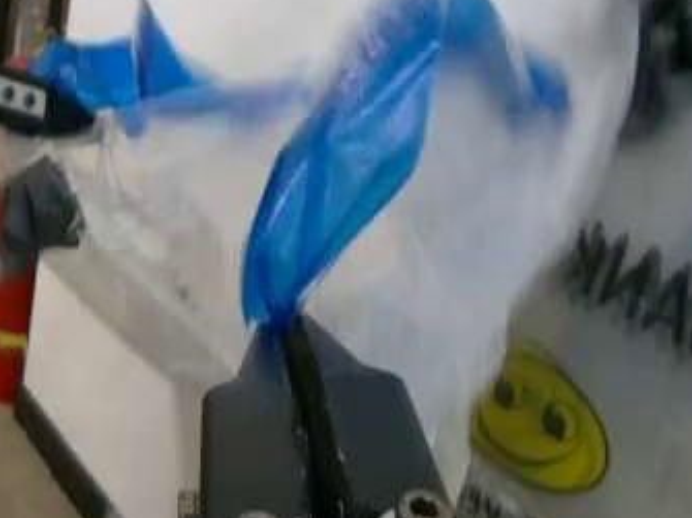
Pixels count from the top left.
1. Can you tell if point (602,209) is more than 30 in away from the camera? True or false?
False
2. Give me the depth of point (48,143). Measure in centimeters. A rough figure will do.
32 cm
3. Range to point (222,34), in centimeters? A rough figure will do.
73 cm
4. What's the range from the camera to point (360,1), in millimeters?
611 mm
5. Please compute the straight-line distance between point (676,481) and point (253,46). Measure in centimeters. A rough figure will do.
47 cm
